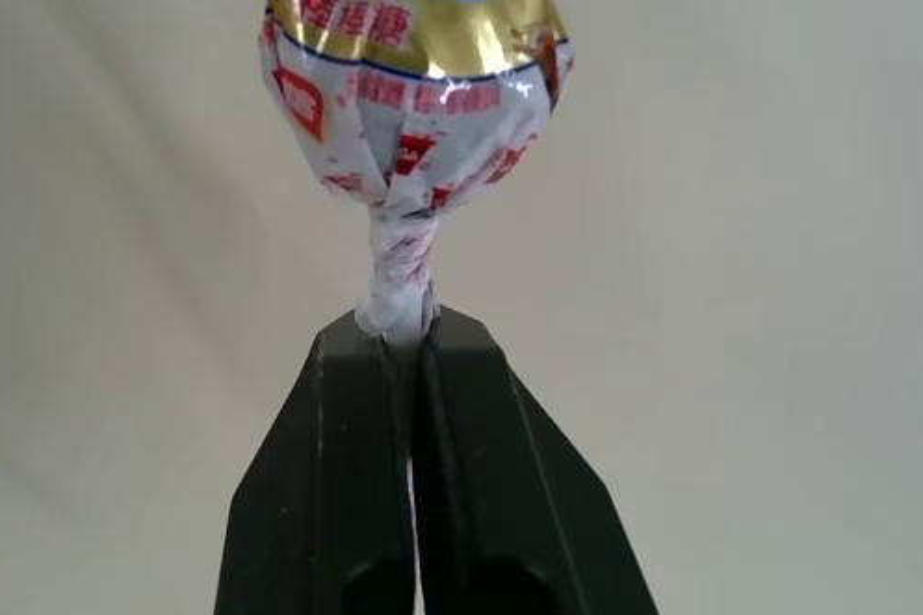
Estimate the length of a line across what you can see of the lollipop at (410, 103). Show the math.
Physical size ≈ 3.1 cm
Opposite edges: (302, 148), (569, 39)
Apparent size = sqrt((569 - 302)^2 + (148 - 39)^2) = 288 px
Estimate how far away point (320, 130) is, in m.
0.076
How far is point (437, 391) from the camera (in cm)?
7.6
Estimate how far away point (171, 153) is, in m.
0.156
